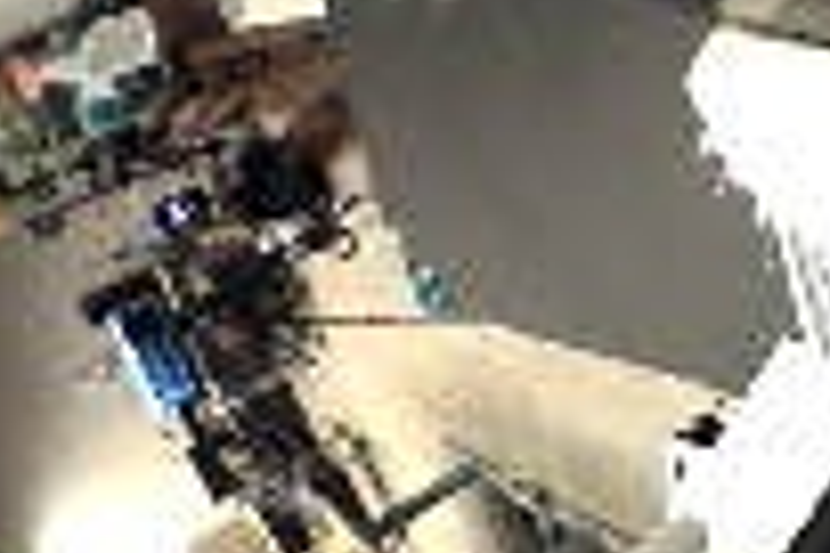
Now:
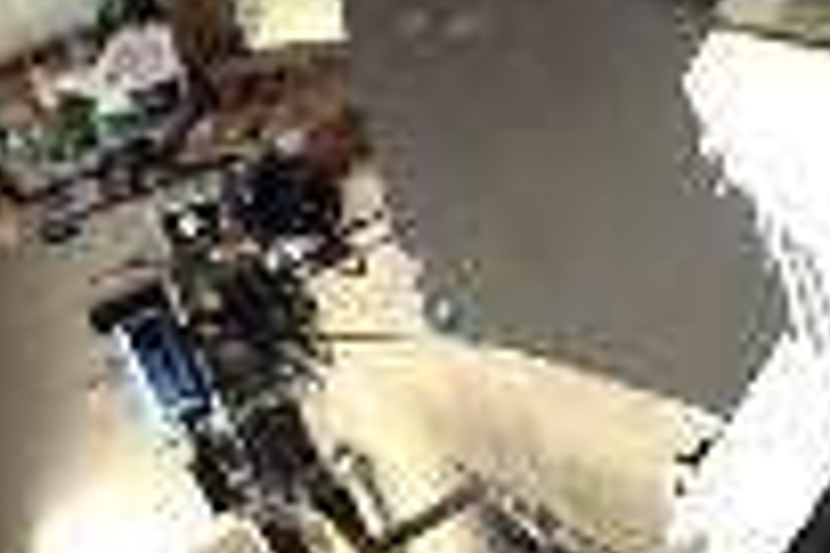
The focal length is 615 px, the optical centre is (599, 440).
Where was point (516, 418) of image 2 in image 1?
[515, 399]
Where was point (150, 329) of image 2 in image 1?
[143, 317]
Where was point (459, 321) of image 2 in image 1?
[454, 306]
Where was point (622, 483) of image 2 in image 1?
[622, 461]
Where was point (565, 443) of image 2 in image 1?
[564, 422]
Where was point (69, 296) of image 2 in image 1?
[59, 288]
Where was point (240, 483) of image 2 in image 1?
[239, 469]
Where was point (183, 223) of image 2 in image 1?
[172, 210]
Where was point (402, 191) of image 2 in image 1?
[392, 172]
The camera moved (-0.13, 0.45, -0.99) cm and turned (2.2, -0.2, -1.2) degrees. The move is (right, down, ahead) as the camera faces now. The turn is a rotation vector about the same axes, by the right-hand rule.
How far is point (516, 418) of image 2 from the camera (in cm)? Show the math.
In image 1: (515, 399)
Lens distortion: small
Corrected for the turn = (515, 399) rotated by (-2.2, 0.2, 1.2) degrees = (518, 421)
Parallax in y = 421 - 418 = 3 px, too small to triangulate
Depth: about 239.4 cm
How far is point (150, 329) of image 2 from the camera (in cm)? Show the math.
In image 1: (143, 317)
Lens distortion: too large to triangulate
Depth: about 388.0 cm
